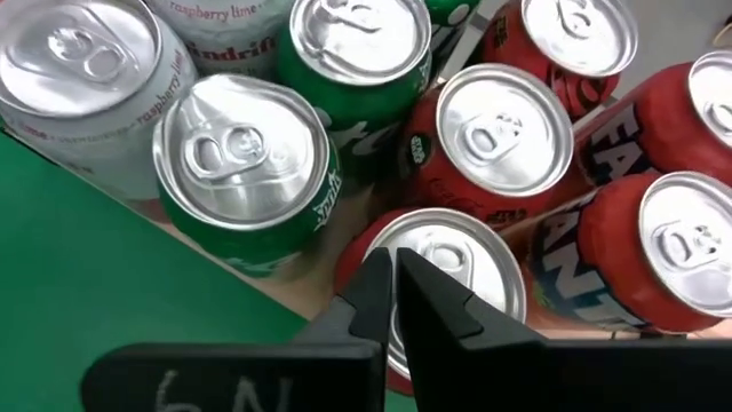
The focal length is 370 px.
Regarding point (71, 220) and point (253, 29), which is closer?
point (253, 29)

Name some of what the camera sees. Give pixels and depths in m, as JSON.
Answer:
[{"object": "red can", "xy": [459, 258], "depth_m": 0.114}]

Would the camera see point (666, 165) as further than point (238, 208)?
Yes

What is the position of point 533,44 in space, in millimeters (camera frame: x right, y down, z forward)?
(68, -65, 148)

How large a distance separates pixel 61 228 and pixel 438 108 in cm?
27.3

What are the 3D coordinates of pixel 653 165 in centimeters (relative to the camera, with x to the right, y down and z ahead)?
(13.3, -1.8, 16.8)

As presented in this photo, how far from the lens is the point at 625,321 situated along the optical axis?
0.146 meters

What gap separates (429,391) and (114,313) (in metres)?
0.252

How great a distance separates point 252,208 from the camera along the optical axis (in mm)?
111

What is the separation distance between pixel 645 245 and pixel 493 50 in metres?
0.097

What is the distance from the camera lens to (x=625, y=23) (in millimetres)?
160

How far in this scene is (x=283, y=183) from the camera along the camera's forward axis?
0.113 meters

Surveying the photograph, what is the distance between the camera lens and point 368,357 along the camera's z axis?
3.6 centimetres

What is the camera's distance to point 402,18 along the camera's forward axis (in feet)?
0.455

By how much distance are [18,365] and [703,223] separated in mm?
365

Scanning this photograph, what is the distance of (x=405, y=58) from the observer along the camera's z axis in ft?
0.441

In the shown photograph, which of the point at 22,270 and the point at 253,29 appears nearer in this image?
the point at 253,29

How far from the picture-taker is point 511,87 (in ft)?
0.458
